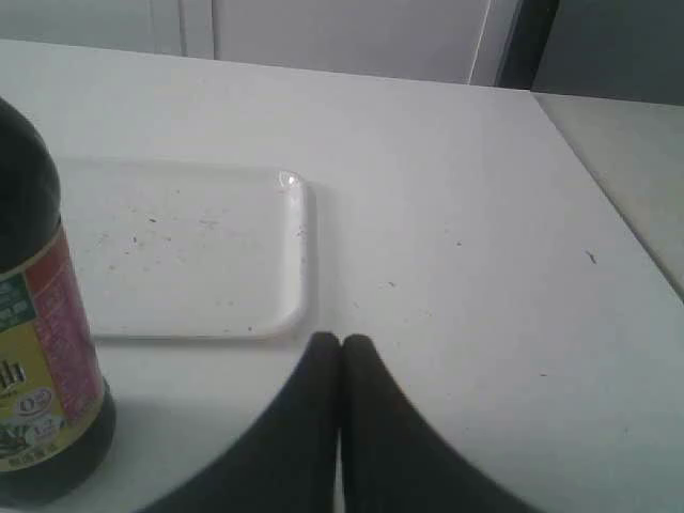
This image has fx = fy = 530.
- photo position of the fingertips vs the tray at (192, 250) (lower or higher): lower
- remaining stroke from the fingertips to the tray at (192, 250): 25.1 centimeters
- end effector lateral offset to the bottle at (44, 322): left by 9.8 centimeters
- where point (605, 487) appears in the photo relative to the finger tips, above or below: below
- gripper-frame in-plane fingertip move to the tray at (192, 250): left by 10.3 centimeters / down by 7.1 centimeters
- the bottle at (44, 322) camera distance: 17.8 centimeters
